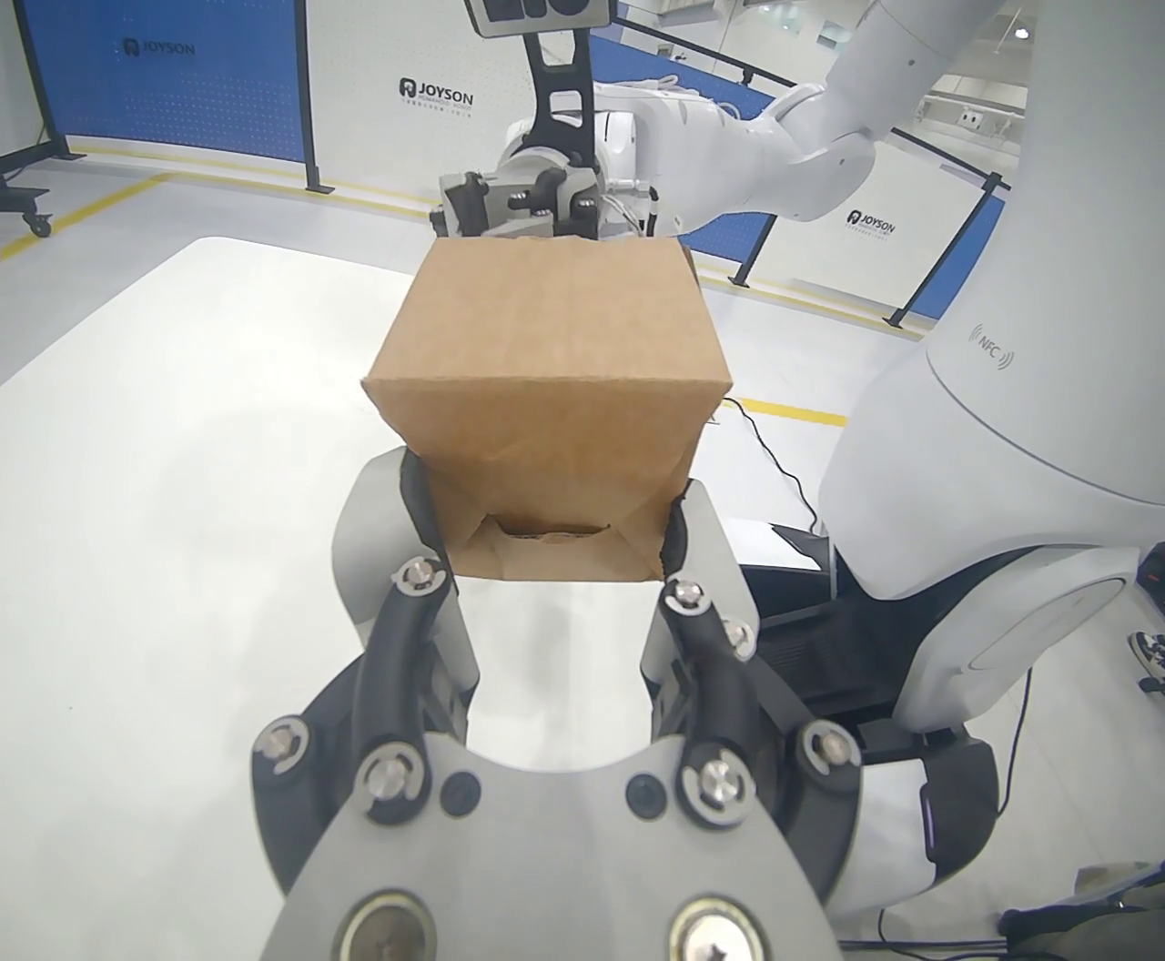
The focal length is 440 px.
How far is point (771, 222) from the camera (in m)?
2.911
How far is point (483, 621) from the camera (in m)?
0.303
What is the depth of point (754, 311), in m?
2.760
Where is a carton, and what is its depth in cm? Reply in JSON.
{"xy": [555, 338], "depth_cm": 9.3}
